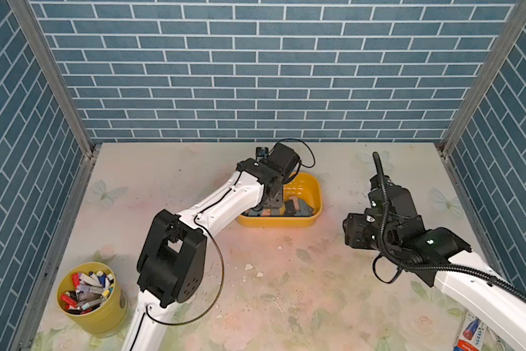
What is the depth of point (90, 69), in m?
1.04
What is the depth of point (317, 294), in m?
0.92
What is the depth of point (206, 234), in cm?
58.7
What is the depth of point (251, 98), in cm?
112.3
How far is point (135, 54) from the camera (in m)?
1.01
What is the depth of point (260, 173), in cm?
71.8
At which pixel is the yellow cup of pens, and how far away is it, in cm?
(87, 293), 80.6 cm
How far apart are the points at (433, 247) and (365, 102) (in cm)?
66.5
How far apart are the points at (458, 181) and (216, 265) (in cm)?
82.3
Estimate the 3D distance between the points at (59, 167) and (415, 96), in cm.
107.1
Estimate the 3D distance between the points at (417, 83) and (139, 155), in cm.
87.5
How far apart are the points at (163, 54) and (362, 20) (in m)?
0.52
